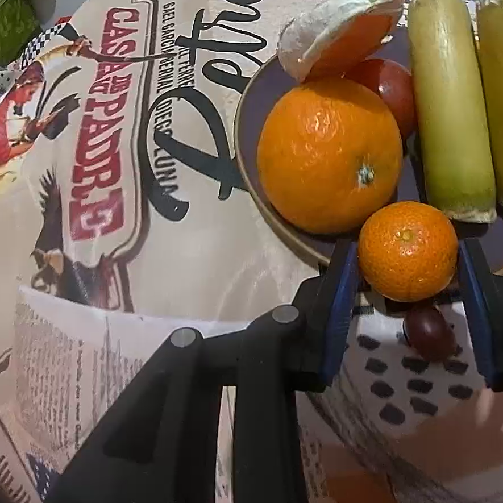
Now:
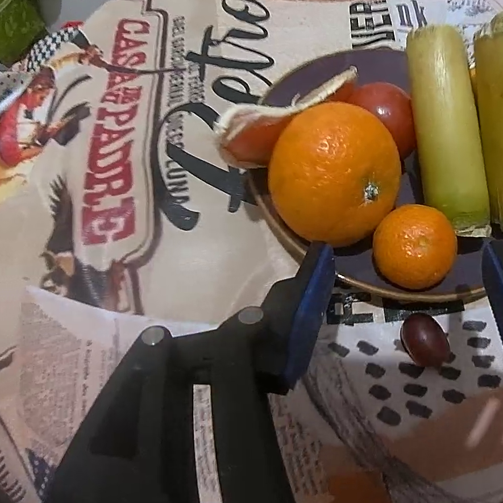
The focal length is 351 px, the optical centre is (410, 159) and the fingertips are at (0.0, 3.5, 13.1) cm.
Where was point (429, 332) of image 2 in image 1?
[433, 323]
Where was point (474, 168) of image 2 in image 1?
[479, 146]
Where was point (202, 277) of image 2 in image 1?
[191, 269]
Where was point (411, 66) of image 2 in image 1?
[411, 38]
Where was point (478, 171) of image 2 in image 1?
[483, 149]
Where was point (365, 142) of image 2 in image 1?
[360, 119]
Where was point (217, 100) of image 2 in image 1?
[208, 84]
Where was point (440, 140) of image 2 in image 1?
[443, 115]
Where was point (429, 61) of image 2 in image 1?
[430, 31]
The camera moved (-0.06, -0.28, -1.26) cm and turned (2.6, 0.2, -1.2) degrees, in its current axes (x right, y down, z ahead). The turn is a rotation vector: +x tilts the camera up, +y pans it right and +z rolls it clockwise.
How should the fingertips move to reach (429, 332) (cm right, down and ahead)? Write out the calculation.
Same point in image 1: (433, 323)
Lens distortion: too large to triangulate
Depth by eye ≈ 14.6 cm
Right of the camera ≈ 0.9 cm
Down from the camera ≈ 7.9 cm
From the fingertips = (right, down, depth) − fingertips = (0.9, 7.9, 14.6) − (0.0, 3.5, 13.1) = (0.9, 4.4, 1.5) cm
Would closing now pinch that exact spot? no
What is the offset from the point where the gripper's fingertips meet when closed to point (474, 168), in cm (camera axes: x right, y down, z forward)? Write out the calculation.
Same point in image 1: (479, 146)
Lens distortion: small
Corrected for the turn = (479, 146) rotated by (-2.6, -0.2, 1.2) degrees = (478, 163)
Shift in y = 163 − 168 = -5 px, too small to triangulate
Depth by eye ≈ 17.3 cm
Right of the camera = (x − centre x) × depth / focal length = (474 − 410) × 17.3 / 351 = 3.2 cm
Down from the camera = (y − centre y) × depth / focal length = (168 − 159) × 17.3 / 351 = 0.4 cm
From the fingertips = (right, down, depth) − fingertips = (3.2, 0.4, 17.3) − (0.0, 3.5, 13.1) = (3.2, -3.1, 4.2) cm
Would closing now pinch that exact spot? no
